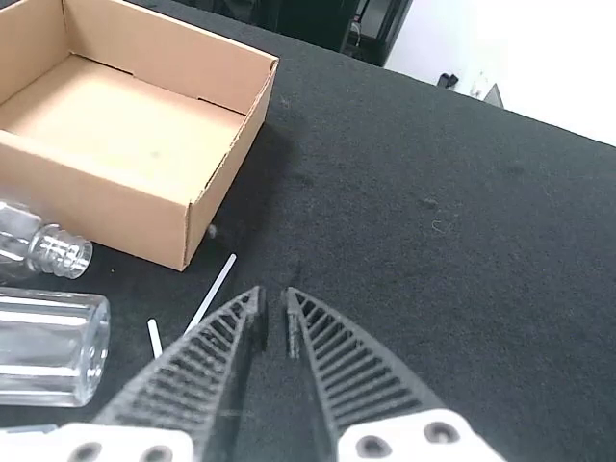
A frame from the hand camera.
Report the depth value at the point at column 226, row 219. 10 inches
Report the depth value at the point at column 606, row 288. 11 inches
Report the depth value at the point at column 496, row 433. 8 inches
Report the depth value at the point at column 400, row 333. 9 inches
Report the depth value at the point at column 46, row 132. 10 inches
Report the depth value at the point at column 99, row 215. 8 inches
